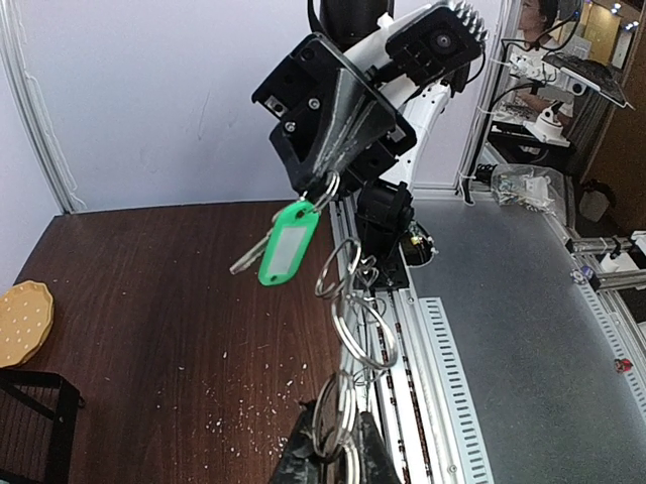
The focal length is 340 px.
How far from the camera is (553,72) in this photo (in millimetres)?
570

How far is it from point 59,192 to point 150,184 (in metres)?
0.270

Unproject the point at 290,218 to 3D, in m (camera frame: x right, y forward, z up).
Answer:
(-0.018, 0.145, 0.015)

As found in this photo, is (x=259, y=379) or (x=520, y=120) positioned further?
(x=520, y=120)

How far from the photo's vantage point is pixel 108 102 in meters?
0.561

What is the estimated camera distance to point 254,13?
496 mm

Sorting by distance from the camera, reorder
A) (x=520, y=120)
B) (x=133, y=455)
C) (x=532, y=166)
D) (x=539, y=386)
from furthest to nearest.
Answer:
(x=520, y=120)
(x=532, y=166)
(x=539, y=386)
(x=133, y=455)

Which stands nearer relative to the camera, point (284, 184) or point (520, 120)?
point (284, 184)

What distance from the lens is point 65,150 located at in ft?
2.001

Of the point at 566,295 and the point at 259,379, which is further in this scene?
the point at 566,295

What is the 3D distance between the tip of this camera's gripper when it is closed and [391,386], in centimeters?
38.3

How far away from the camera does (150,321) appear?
0.486m

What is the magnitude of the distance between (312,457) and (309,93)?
0.601 feet

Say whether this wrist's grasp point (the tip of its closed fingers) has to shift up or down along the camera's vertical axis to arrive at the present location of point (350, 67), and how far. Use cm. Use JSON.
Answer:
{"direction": "up", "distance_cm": 16.0}

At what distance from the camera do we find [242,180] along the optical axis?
0.737m

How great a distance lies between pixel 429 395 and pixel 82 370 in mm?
522

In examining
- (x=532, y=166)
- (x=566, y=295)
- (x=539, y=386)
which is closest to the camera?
(x=539, y=386)

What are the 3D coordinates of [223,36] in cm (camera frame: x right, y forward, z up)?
(-20.1, 51.8, 39.7)

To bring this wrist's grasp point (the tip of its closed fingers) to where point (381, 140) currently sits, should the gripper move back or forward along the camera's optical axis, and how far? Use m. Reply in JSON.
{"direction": "forward", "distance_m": 0.123}

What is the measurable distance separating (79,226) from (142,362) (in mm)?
426

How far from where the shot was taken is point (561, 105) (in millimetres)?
1019

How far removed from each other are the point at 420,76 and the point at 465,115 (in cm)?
58.5

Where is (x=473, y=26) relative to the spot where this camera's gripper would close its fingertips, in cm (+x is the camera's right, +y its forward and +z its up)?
(7.0, 4.2, 16.6)

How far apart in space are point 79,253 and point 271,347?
1.551 feet

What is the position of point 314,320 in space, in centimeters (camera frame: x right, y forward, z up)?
(-2.8, 51.3, -10.5)

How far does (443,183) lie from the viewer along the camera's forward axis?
2.549ft

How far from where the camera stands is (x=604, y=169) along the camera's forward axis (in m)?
2.016
